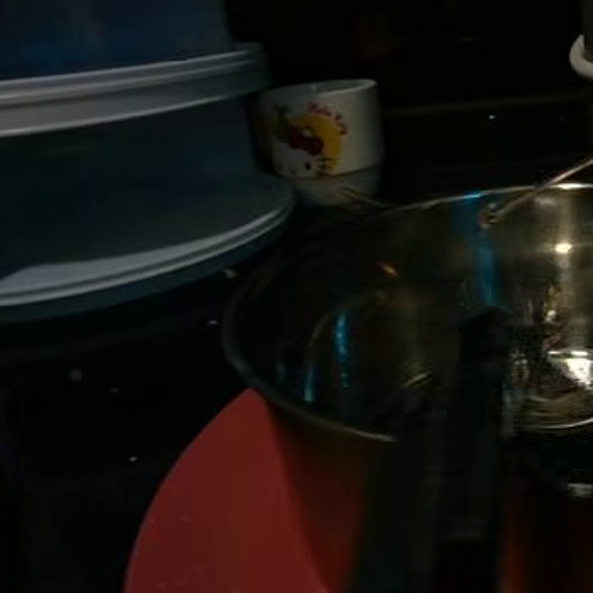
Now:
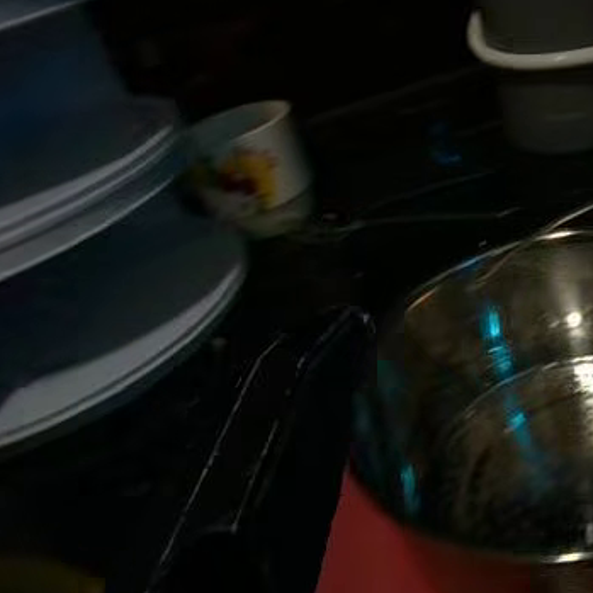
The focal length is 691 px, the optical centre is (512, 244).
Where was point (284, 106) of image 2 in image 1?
[371, 82]
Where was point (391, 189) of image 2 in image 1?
[456, 188]
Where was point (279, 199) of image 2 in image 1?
[341, 167]
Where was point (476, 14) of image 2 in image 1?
[581, 37]
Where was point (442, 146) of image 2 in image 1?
[522, 164]
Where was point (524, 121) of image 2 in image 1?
out of view
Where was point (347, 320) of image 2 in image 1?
on the gripper
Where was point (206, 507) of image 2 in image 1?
on the gripper
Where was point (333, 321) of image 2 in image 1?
on the gripper
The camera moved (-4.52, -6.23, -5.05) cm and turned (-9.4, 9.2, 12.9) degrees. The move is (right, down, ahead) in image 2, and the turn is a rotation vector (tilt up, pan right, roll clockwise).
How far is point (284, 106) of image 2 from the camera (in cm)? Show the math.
Same point in image 1: (371, 82)
Lens distortion: small
Corrected for the turn = (371, 82) rotated by (9.4, -9.2, -12.9) degrees = (190, -1)
Shift in y = -1 - 106 = -107 px
Pixels from centre = -1 - 244 = -245 px
Depth = (focal length × move down - pixels from centre × move ahead) / shift = (691 × (-6.23) - (-245) × (-5.05)) / (-107) = (-4304.93 - 1237.25) / (-107) = -5542.18 / (-107) = 51.8 cm
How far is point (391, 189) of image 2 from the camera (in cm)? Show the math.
Same point in image 1: (456, 188)
Lens distortion: small
Corrected for the turn = (456, 188) rotated by (9.4, -9.2, -12.9) degrees = (314, 97)
Shift in y = 97 - 189 = -92 px
Pixels from centre = 97 - 244 = -147 px
Depth = (focal length × move down - pixels from centre × move ahead) / shift = (691 × (-6.23) - (-147) × (-5.05)) / (-92) = (-4304.93 - 742.35) / (-92) = -5047.28 / (-92) = 54.9 cm
